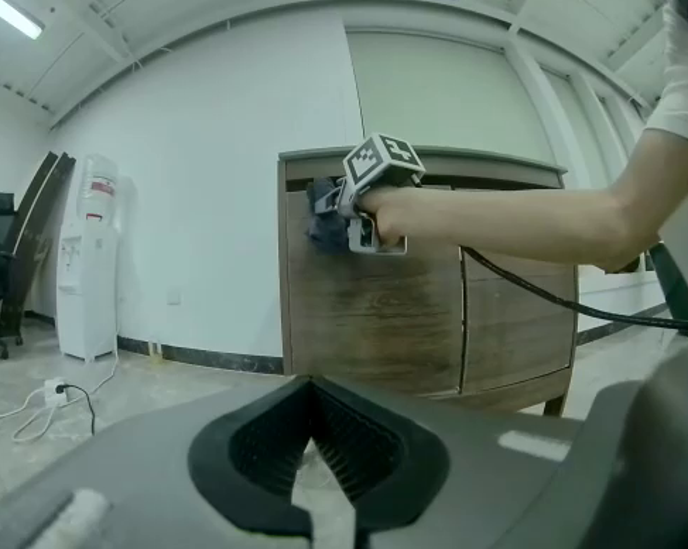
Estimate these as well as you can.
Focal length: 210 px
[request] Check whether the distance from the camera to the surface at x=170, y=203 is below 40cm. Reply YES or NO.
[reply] NO
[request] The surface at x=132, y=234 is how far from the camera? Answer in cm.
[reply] About 91.8cm
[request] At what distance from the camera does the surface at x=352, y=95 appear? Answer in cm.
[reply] About 100.4cm
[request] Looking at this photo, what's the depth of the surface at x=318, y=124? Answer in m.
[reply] About 0.985m
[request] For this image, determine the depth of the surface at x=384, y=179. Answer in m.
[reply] About 0.272m
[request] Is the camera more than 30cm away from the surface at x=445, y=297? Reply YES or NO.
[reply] YES
